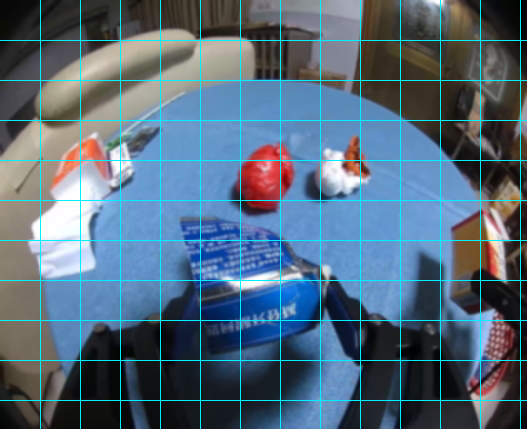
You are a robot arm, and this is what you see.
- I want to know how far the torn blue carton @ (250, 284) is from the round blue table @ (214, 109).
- 42.0cm
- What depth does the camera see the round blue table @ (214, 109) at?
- 38.7cm
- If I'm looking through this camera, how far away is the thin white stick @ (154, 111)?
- 41.6cm
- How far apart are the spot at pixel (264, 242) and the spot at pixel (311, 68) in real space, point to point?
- 242.6cm
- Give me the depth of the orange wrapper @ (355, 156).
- 21.7cm
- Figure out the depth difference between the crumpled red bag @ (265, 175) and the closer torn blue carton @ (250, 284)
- 9.0cm
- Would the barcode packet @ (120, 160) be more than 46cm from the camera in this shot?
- No
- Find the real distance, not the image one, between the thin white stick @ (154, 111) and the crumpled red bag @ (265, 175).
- 44.6cm
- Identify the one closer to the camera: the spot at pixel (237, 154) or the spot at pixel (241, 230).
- The spot at pixel (241, 230)
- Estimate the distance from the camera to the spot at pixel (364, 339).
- 6.5cm
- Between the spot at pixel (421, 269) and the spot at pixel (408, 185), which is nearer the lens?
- The spot at pixel (421, 269)
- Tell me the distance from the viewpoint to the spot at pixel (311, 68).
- 169.9cm
